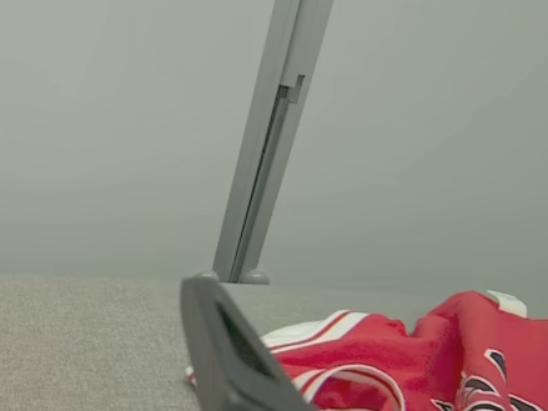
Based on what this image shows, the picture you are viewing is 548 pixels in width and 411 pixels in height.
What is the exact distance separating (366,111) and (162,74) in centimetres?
26.3

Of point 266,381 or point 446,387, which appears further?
point 446,387

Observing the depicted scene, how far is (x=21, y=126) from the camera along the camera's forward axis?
0.644 metres

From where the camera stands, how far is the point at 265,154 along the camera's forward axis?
31.18 inches

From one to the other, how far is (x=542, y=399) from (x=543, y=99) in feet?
1.840

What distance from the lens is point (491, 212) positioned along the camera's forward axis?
3.105 ft

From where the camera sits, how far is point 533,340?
50.0 cm

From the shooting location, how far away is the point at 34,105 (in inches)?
25.28

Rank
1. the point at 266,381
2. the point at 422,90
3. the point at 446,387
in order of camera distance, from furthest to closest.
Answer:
the point at 422,90 > the point at 446,387 > the point at 266,381

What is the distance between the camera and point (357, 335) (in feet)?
1.308

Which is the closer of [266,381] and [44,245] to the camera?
[266,381]

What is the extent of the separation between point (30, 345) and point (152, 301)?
115 millimetres

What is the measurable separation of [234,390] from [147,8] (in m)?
0.635

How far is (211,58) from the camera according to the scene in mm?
707

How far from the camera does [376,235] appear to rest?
2.946ft

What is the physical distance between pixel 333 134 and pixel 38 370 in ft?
1.830

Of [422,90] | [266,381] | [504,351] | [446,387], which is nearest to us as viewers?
[266,381]

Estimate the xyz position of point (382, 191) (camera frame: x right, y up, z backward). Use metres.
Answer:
(0.132, 0.016, -0.874)

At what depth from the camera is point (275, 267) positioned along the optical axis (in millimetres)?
860

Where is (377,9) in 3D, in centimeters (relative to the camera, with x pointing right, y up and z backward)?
(11.3, 22.3, -77.6)

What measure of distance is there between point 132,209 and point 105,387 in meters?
0.427

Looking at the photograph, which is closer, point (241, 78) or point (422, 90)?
point (241, 78)

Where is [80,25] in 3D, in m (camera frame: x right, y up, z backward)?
(-0.199, 0.192, -0.633)
